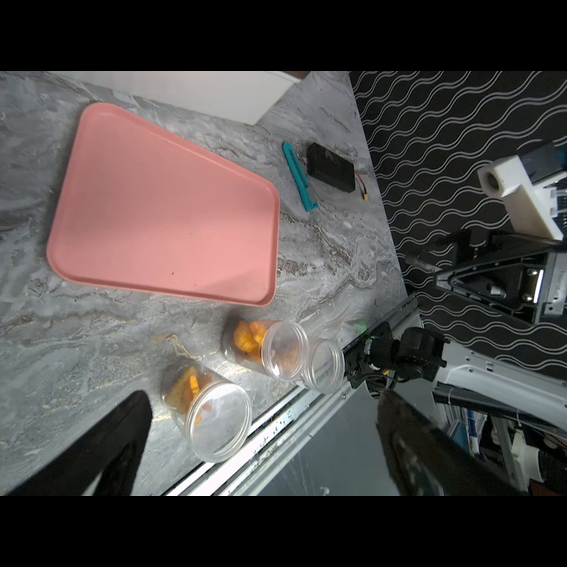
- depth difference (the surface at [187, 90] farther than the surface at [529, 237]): 6 centimetres
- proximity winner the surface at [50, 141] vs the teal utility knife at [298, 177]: The surface at [50, 141]
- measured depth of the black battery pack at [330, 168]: 53 centimetres
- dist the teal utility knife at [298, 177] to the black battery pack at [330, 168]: 9 centimetres
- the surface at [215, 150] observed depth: 38 centimetres
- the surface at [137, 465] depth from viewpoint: 9 centimetres
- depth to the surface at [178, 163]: 33 centimetres
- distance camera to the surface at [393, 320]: 66 centimetres
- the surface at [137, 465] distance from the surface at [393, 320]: 67 centimetres
